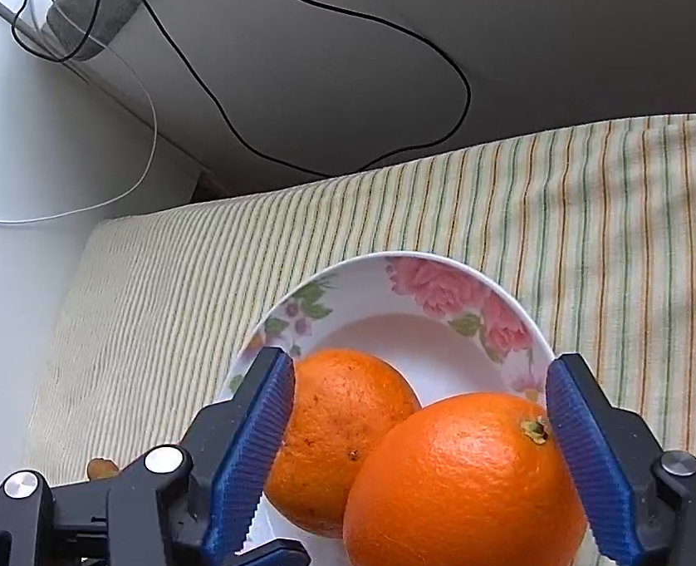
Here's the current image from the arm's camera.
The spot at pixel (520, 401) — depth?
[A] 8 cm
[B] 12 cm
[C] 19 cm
B
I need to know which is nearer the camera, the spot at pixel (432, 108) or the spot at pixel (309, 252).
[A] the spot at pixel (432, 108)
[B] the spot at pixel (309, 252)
B
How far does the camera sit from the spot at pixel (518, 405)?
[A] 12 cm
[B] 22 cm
A
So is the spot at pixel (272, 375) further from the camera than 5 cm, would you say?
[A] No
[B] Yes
B
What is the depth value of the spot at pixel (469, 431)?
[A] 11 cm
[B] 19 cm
A
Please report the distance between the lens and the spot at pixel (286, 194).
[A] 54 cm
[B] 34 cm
B
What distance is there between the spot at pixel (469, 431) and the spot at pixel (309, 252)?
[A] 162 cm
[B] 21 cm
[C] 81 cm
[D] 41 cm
B
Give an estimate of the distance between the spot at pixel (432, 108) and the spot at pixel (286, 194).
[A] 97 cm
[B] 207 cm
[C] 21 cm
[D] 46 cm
C
